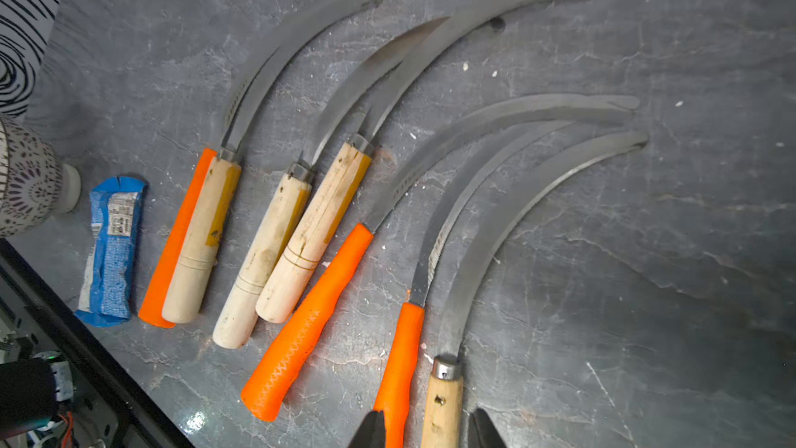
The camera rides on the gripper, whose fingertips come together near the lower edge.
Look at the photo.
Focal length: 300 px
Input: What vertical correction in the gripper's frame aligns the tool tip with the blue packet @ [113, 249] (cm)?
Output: 3.3 down
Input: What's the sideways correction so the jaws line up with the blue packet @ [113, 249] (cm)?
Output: 28.9 to the left
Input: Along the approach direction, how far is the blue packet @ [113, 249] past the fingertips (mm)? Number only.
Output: 184
